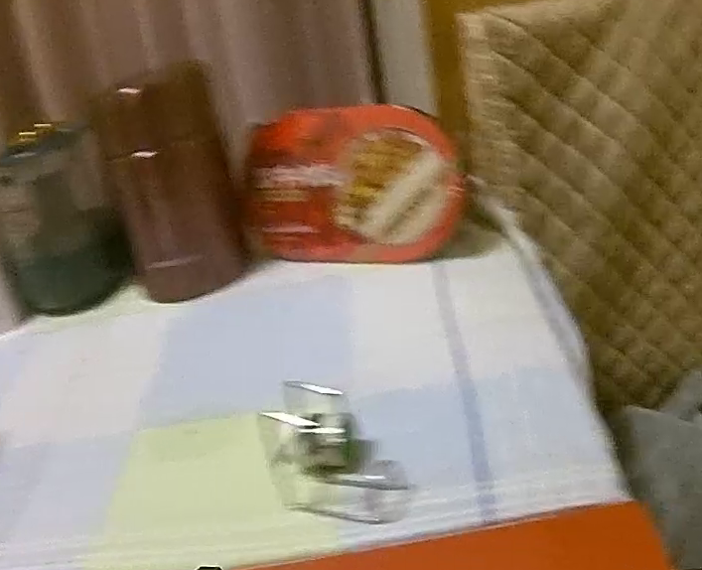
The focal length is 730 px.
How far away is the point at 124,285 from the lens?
706 millimetres

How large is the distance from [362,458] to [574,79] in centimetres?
42.2

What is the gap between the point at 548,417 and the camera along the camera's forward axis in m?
0.415

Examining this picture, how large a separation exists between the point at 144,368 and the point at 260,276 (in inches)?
5.68

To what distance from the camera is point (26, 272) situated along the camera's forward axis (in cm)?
66.4

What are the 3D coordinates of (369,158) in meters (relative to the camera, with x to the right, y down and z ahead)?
(0.014, -0.105, 0.611)

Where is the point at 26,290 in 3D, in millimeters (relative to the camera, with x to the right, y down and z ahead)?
(-316, -4, 676)

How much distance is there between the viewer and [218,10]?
1.410 meters

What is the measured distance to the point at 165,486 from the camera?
430 millimetres

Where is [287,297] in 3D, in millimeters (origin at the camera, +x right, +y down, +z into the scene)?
(-52, 10, 611)

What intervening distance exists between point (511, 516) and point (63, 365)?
40.7cm

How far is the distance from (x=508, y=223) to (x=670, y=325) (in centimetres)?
23.6

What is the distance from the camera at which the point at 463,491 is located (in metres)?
0.374

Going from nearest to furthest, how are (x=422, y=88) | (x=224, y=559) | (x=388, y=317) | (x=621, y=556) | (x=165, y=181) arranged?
(x=621, y=556) < (x=224, y=559) < (x=388, y=317) < (x=165, y=181) < (x=422, y=88)

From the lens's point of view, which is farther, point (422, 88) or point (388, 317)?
point (422, 88)

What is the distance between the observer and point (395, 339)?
0.525 m

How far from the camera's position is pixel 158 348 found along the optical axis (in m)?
0.585

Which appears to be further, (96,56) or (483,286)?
(96,56)

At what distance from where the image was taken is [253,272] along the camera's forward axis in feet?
2.199

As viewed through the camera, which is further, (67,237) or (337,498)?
(67,237)

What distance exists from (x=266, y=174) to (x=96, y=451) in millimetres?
293

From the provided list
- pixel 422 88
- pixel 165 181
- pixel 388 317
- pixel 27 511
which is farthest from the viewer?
pixel 422 88

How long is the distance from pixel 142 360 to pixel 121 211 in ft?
0.487
